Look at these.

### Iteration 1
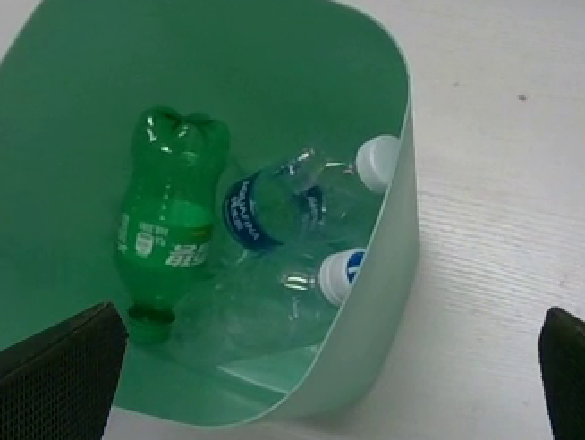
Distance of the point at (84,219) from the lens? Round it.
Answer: 44 cm

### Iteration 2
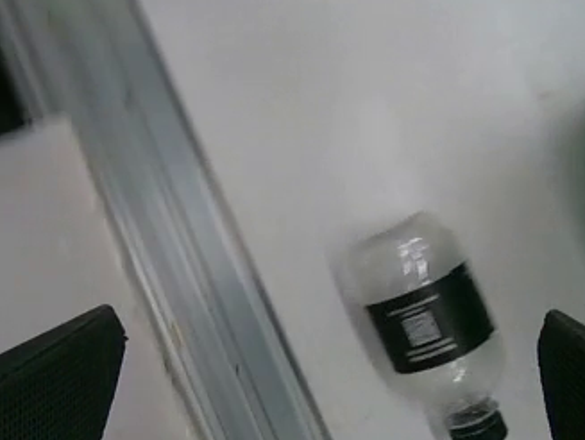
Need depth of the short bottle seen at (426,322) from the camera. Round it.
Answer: 36 cm
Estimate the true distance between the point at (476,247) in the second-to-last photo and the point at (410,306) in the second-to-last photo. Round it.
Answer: 7 cm
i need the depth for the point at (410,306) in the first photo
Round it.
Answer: 54 cm
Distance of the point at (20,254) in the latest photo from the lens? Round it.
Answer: 45 cm
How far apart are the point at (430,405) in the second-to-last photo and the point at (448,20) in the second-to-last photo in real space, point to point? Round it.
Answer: 32 cm
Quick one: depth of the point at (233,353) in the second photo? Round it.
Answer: 44 cm
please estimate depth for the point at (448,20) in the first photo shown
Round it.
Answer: 60 cm
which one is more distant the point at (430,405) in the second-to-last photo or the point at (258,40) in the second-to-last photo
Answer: The point at (430,405) in the second-to-last photo
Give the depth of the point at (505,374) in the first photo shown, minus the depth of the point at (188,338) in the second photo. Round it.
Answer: 7 cm
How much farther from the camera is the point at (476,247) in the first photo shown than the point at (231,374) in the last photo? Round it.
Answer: 10 cm
